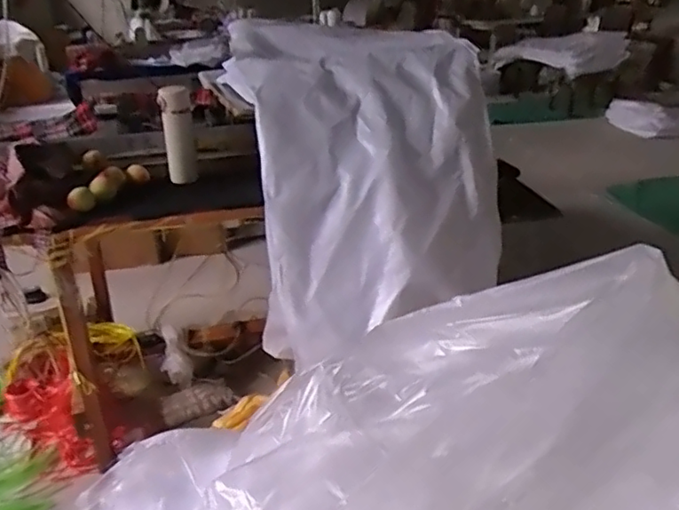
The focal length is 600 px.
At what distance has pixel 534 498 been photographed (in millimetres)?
236

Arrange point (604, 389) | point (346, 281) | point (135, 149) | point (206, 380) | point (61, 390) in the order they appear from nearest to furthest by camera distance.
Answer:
point (604, 389), point (346, 281), point (135, 149), point (61, 390), point (206, 380)

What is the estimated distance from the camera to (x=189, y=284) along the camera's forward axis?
215.1cm

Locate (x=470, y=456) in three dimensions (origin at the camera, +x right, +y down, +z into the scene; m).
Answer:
(0.053, 0.082, 0.250)

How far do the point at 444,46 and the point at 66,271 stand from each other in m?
1.06

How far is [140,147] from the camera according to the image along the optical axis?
1.49 metres

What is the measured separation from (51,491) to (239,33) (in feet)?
5.02

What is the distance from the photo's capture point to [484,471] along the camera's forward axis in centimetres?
24.6

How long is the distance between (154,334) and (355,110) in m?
1.00

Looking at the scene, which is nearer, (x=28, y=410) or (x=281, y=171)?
(x=281, y=171)

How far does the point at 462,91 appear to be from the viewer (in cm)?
141.8

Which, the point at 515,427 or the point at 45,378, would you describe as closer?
the point at 515,427

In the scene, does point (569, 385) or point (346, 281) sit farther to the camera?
point (346, 281)

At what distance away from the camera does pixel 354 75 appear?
1.44 metres

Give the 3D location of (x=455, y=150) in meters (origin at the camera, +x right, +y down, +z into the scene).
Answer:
(0.257, -0.235, 1.401)

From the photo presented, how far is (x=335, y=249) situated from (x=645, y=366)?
1.11 m

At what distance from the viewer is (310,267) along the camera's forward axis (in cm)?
135.3

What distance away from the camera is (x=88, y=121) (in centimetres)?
167.8

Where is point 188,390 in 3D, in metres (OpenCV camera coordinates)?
(-0.494, 0.440, 1.921)

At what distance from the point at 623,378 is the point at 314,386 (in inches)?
9.13

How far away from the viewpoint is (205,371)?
6.367 ft

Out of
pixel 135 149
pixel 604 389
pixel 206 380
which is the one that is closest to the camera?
pixel 604 389

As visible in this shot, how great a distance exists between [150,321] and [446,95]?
1.31 meters
